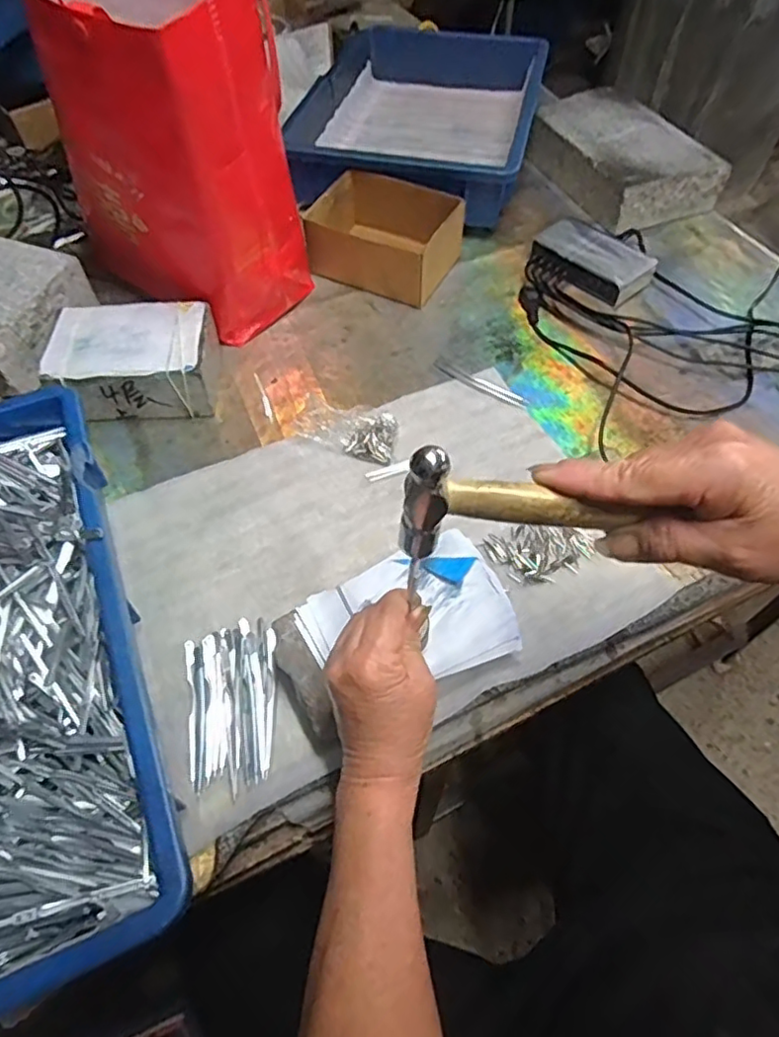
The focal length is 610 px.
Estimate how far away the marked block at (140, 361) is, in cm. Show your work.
Opposite edges: (39, 364), (219, 358)
Physical span ≈ 18.1 cm
Span in the image = √((219 - 39)² + (364 - 358)²) = 180 px
Depth = focal length · physical span / span in the image = 610 · 18.1 / 180 = 61.3 cm
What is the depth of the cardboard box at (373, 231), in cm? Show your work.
Opposite edges: (302, 212), (456, 263)
Physical span ≈ 18.9 cm
Span in the image = √((456 - 302)² + (263 - 212)²) = 162 px
Depth = focal length · physical span / span in the image = 610 · 18.9 / 162 = 71.2 cm
